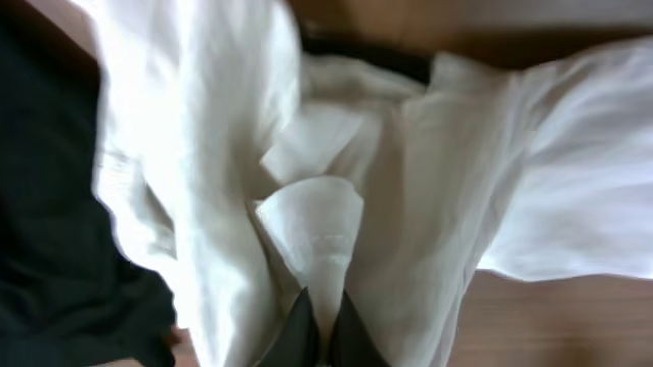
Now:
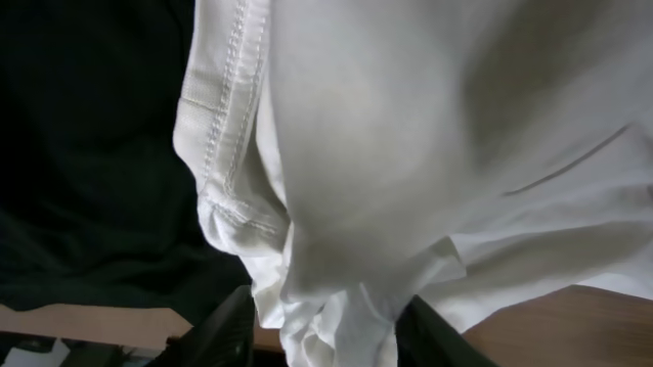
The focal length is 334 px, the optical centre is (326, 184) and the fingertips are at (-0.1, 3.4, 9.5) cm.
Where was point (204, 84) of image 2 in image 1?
[112, 157]
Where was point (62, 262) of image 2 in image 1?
[22, 321]
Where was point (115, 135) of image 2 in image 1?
[63, 200]
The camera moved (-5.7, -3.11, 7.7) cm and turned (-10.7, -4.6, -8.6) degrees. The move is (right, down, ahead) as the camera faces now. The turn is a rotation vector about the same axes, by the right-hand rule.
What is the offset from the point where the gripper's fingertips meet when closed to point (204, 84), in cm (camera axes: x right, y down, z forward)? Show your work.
In image 1: (112, 157)
Lens distortion: small
With the camera's turn undone = (112, 157) rotated by (10.7, 4.6, 8.6) degrees = (151, 65)
Parallax in x = 151 - 204 = -53 px
Pixels from centre = 151 - 326 = -175 px
Depth = (focal length · move right - pixels from centre · move ahead) / parallax = (334 · (-5.7) - (-175) · 7.7) / (-53) = (-1903.8 - (-1347.5)) / (-53) = -556.3 / (-53) = 10.5 cm
Right of the camera = (x - centre x) · depth / focal length = (204 - 326) · 10.5 / 334 = -3.8 cm
Down from the camera = (y - centre y) · depth / focal length = (84 - 184) · 10.5 / 334 = -3.1 cm
From the fingertips = (right, down, depth) - fingertips = (-3.8, -3.1, 10.5) - (-0.1, 3.4, 9.5) = (-3.7, -6.5, 1.0) cm
Between the fingers? no
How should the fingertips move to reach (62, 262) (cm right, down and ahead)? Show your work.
In image 1: (22, 321)
Lens distortion: small
With the camera's turn undone = (22, 321) rotated by (10.7, 4.6, 8.6) degrees = (68, 207)
Parallax in y = 207 - 262 = -55 px
Pixels from centre = 207 - 184 = 23 px
Depth = (focal length · move down - pixels from centre · move ahead) / parallax = (334 · (-3.11) - 23 · 7.7) / (-55) = (-1038.74 - 177.1) / (-55) = -1215.84 / (-55) = 22.1 cm
Right of the camera ≈ -17.7 cm
Down from the camera ≈ 5.2 cm
From the fingertips = (right, down, depth) - fingertips = (-17.7, 5.2, 22.1) - (-0.1, 3.4, 9.5) = (-17.6, 1.8, 12.6) cm
Between the fingers? no
